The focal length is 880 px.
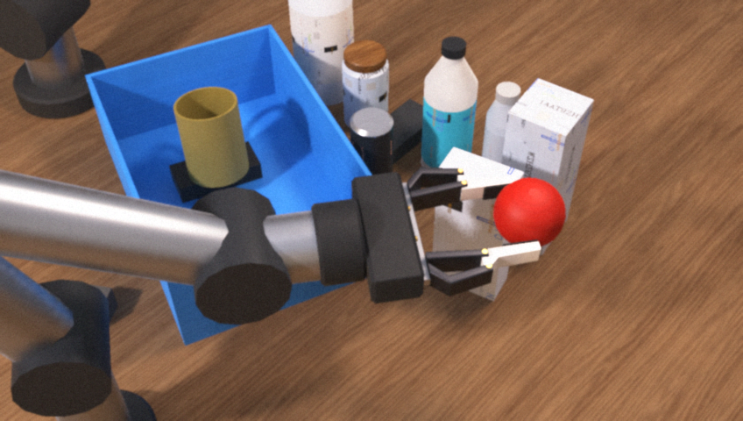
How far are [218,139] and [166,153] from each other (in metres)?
0.173

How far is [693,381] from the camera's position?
0.968 m

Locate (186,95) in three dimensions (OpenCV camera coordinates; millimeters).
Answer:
(-233, -145, 1107)

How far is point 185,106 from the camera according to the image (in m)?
1.113

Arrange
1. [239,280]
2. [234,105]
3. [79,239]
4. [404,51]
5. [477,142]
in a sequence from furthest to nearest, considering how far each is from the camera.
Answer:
[404,51] → [477,142] → [234,105] → [239,280] → [79,239]

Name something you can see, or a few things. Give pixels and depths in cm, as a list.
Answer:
- mug (213,137): 107.4 cm
- bottle (449,104): 109.0 cm

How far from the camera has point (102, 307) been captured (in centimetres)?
79.5

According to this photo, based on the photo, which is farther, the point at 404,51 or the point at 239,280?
the point at 404,51

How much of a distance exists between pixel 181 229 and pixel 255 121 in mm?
567

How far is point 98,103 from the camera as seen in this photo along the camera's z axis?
1.114 meters

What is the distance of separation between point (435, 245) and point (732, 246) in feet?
1.258

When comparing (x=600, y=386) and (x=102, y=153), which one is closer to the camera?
(x=600, y=386)

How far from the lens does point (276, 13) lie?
1454 millimetres

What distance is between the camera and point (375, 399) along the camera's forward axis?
3.136 ft

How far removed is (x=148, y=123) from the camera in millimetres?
1243

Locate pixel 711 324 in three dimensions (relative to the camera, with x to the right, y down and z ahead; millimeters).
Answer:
(393, 132, 1018)

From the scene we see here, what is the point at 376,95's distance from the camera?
3.927ft

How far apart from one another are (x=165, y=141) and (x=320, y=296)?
35.6 centimetres
